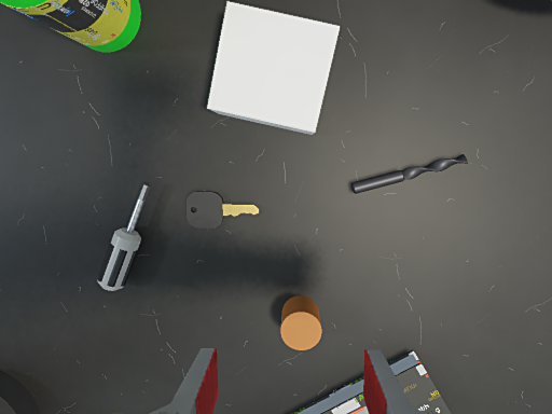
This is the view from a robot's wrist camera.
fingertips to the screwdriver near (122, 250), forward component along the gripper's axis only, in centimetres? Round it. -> 8 centimetres in the pointing direction.
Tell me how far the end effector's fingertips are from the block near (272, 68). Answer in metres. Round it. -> Around 0.15 metres to the block near (272, 68).
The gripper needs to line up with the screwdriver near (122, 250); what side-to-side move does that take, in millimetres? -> 106 millimetres to the left, roughly.
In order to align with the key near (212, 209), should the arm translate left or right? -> Left, as far as I can tell.
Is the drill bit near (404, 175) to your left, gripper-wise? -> nope
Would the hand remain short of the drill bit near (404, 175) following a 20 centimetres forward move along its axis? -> nope
